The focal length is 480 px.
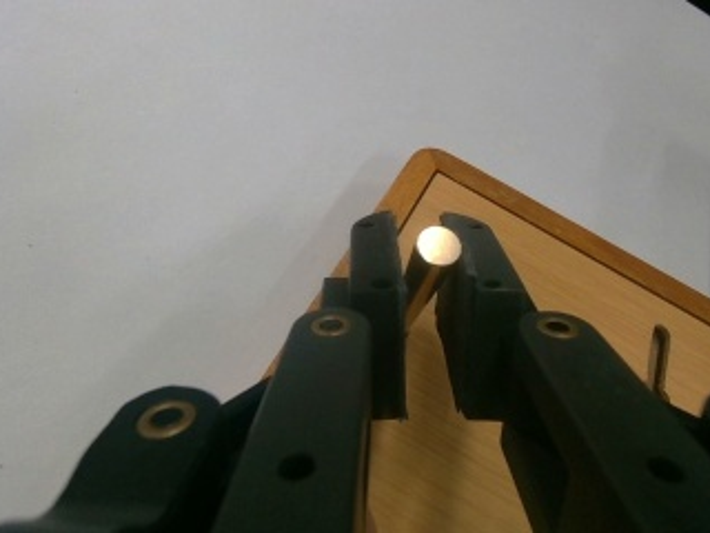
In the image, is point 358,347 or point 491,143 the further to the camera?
point 491,143

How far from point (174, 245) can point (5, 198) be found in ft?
0.134

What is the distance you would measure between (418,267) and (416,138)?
99 millimetres

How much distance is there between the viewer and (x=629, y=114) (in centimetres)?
22.5

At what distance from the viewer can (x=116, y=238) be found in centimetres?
12.7

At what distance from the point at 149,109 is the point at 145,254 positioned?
0.049 m

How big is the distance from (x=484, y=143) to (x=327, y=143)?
64 mm

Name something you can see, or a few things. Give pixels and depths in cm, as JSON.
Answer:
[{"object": "small shiny metal pin", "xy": [438, 245], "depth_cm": 8.8}, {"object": "board", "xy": [613, 312], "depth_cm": 12.3}]

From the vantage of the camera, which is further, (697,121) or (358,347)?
(697,121)

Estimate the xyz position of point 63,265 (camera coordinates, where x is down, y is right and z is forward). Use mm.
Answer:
(0, -71, 121)

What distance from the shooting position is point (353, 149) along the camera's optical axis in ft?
0.539

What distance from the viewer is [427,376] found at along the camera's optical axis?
10.6 centimetres

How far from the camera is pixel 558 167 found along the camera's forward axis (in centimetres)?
19.1

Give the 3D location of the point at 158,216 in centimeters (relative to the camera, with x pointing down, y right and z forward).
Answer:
(-1.4, -5.3, 13.3)

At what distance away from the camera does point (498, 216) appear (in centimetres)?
13.2

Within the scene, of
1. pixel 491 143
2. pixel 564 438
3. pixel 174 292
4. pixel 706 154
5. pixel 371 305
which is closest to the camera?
pixel 564 438

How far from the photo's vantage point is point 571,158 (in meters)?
0.197

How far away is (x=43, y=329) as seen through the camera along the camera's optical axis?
0.113 m
